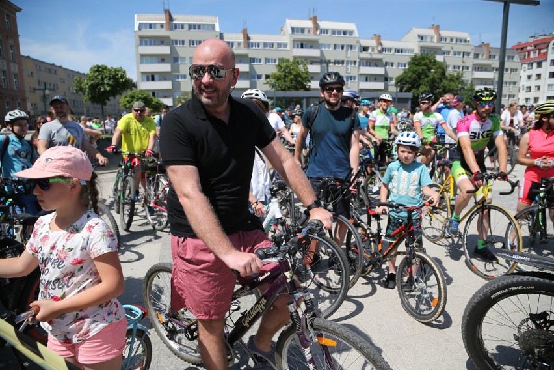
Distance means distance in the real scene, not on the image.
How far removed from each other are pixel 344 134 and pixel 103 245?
3.25m

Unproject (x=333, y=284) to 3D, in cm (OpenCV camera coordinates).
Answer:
(62, 109, 386)

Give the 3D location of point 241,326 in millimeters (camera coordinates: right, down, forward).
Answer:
(-236, 940, 2346)

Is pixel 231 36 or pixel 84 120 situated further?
pixel 231 36

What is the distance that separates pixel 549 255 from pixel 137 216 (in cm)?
715

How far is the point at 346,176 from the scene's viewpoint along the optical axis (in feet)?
14.3

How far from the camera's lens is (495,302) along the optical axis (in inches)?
91.5

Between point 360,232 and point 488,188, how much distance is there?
1.72m

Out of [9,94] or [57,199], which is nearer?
[57,199]

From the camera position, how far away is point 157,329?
9.95 feet

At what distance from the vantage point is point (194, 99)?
2064 millimetres

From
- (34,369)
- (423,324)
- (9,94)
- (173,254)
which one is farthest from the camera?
(9,94)

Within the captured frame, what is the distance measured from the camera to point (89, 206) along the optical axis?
199 centimetres

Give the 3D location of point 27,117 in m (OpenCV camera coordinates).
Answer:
(-4.07, -1.10, 5.76)

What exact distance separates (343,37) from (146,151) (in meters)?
77.7

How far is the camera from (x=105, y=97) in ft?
135

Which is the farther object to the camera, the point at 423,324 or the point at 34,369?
the point at 423,324

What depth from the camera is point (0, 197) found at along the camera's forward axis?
429cm

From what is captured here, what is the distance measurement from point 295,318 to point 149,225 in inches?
216

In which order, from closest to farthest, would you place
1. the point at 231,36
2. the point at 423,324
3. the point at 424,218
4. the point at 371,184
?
1. the point at 423,324
2. the point at 424,218
3. the point at 371,184
4. the point at 231,36

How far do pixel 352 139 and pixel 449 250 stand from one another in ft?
7.83

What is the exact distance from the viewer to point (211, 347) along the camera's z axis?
218 centimetres

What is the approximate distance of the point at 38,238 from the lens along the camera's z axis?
187cm
